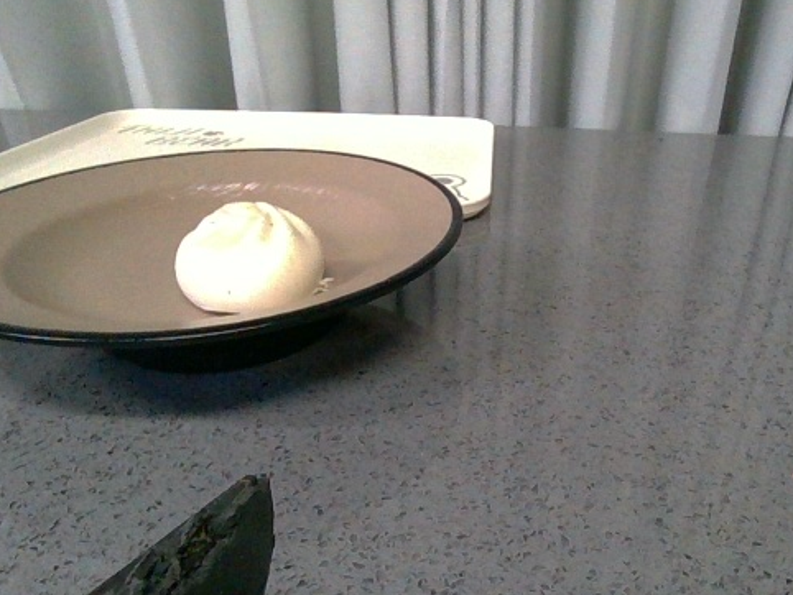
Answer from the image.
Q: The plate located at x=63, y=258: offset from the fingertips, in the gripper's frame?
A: Go 19.4 centimetres left, 4.2 centimetres down and 20.0 centimetres forward.
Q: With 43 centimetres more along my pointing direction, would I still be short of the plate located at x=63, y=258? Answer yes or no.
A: no
